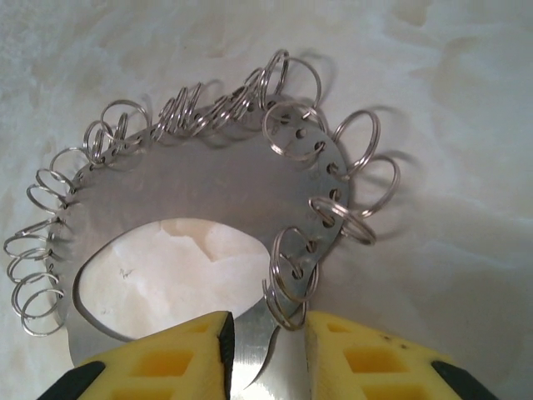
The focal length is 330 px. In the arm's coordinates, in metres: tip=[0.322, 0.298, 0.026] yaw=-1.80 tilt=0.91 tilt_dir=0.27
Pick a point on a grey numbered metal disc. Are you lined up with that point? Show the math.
Grey numbered metal disc: pixel (225, 177)
Going straight down, the gripper lands at: (291, 325)
Error right in the image ≈ -0.027 m
Error up in the image ≈ 0.056 m
Image right, in the arm's axes = (cos(yaw), sin(yaw)) = (cos(-1.80), sin(-1.80)) = (-0.227, -0.974)
Image up, in the arm's axes = (-sin(yaw), cos(yaw)) = (0.974, -0.227)
Move = error right * image right + error up * image up = -0.027 * (-0.227, -0.974) + 0.056 * (0.974, -0.227) = (0.061, 0.014) m
Target = tip + move = (0.322, 0.298) + (0.061, 0.014) = (0.383, 0.312) m
Distance to move = sqrt(0.061^2 + 0.014^2) = 0.063 m
Lined up (within 0.02 m)? 0.063 >= 0.02, so no
